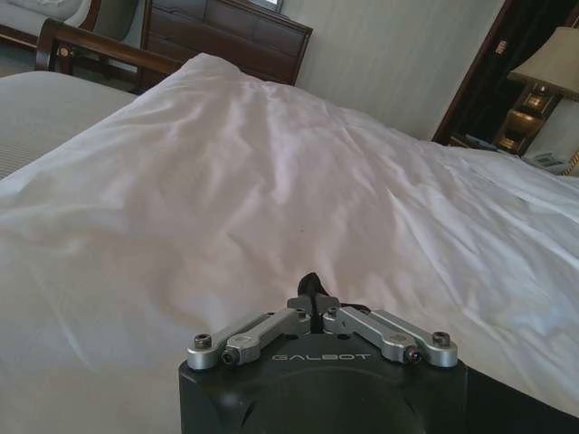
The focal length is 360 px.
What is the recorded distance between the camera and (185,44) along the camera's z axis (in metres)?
2.552

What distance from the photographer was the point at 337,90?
10.793ft

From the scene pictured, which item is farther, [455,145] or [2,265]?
[455,145]

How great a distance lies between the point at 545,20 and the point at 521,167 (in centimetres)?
255.8

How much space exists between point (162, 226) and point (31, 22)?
2.690 meters

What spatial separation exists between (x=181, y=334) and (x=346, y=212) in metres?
0.317

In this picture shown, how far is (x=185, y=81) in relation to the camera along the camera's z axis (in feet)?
2.707

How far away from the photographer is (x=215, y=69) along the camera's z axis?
1.112 metres

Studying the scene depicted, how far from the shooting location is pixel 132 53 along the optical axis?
127.1cm

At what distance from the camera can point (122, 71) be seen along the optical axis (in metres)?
2.992

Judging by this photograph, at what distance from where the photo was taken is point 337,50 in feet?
10.242

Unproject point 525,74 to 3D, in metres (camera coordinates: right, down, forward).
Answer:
(1.382, -0.874, 2.100)

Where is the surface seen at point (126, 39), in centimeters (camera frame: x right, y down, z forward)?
(-134.0, -147.9, 286.4)

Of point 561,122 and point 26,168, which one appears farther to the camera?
point 561,122

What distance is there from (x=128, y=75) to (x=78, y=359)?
132.18 inches

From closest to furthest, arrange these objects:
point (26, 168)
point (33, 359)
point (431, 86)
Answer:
point (33, 359)
point (26, 168)
point (431, 86)

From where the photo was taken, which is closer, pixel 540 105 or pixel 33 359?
pixel 33 359

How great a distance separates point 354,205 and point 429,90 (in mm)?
3302

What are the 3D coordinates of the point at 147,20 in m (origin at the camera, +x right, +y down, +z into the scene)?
(-0.999, -1.401, 2.457)

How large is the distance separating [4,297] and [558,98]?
2.916 meters

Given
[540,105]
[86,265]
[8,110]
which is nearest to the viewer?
[86,265]

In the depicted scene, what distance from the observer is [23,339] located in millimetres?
173

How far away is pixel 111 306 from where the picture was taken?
8.64 inches
